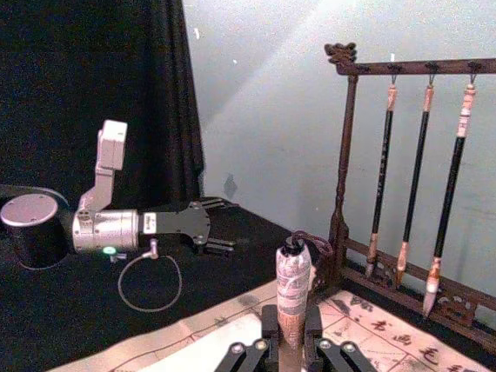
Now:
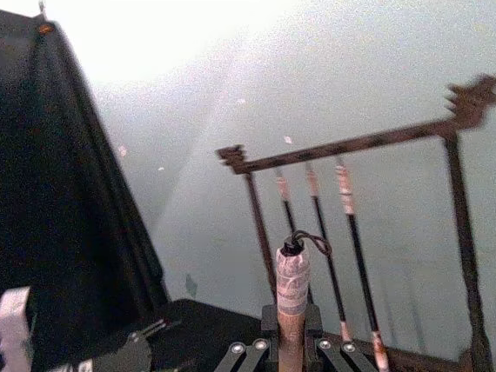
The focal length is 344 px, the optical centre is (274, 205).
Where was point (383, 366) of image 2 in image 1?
[432, 290]
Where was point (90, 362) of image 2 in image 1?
[153, 214]
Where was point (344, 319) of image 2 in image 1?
[407, 240]
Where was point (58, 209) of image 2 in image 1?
[122, 77]
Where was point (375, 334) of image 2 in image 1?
[436, 259]
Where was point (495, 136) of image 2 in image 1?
out of view
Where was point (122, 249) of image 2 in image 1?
[172, 134]
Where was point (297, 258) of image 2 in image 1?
moved
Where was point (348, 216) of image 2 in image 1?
[458, 139]
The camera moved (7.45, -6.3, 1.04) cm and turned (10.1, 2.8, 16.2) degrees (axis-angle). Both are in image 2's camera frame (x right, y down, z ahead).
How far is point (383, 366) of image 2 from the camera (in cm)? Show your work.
Same point in image 1: (432, 290)
Lens distortion: small
Without the rotation = (432, 290) rotated by (-10.1, -2.8, -16.2) degrees = (446, 306)
Shift in x = 446 − 383 = 63 px
Pixels from centre = 446 − 274 = 172 px
Depth = (focal length × move right − pixels from centre × move ahead) ÷ shift = (344 × 7.45 − 172 × 1.04) ÷ 63 = (2562.8 − 178.88) ÷ 63 = 2383.92 ÷ 63 = 37.8 cm
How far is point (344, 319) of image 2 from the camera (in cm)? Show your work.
Same point in image 1: (407, 240)
Lens distortion: small
Without the rotation = (407, 240) rotated by (-10.1, -2.8, -16.2) degrees = (404, 264)
Shift in x = 404 − 344 = 60 px
Pixels from centre = 404 − 274 = 130 px
Depth = (focal length × move right − pixels from centre × move ahead) ÷ shift = (344 × 7.45 − 130 × 1.04) ÷ 60 = (2562.8 − 135.2) ÷ 60 = 2427.6 ÷ 60 = 40.5 cm
